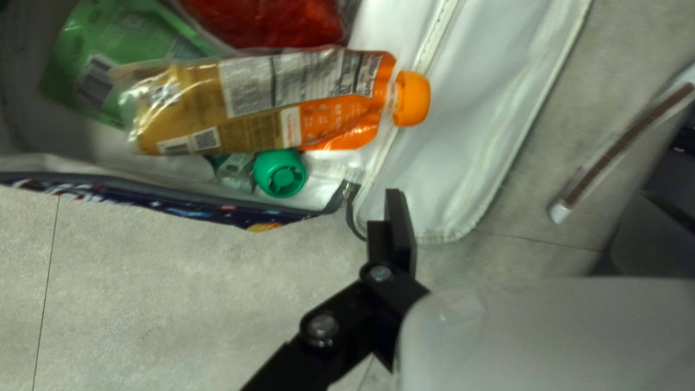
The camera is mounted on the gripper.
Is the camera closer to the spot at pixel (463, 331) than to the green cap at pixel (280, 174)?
Yes
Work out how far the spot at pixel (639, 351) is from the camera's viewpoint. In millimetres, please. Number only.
67
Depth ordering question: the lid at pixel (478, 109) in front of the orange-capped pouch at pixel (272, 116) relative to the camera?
No
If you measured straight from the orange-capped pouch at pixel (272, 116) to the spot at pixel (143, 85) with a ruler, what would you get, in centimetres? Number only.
6.3
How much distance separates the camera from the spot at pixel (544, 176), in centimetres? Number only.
42.6
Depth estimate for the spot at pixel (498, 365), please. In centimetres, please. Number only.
6.7
